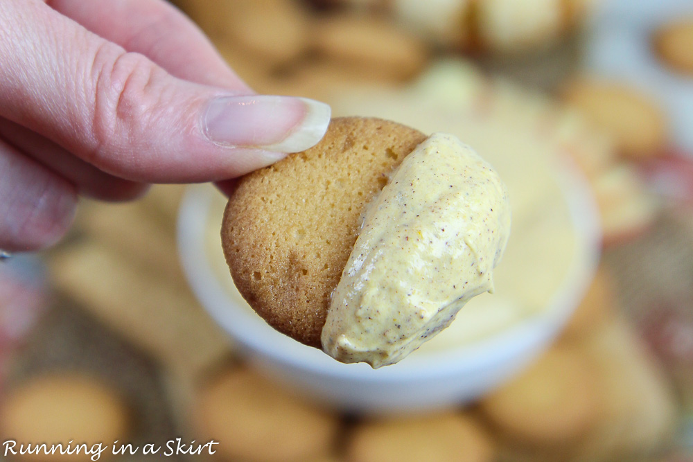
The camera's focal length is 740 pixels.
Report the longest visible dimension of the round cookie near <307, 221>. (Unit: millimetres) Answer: Roughly 39 mm.
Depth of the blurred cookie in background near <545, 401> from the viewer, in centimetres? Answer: 21.0 cm or so.
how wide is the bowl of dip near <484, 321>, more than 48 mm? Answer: Yes.
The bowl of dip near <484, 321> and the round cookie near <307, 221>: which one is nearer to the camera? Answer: That's the round cookie.
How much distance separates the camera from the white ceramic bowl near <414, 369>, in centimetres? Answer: The camera is 19.2 cm from the white ceramic bowl near <414, 369>.
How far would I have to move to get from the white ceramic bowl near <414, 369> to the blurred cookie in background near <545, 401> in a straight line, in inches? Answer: About 1.8 in, straight-line.
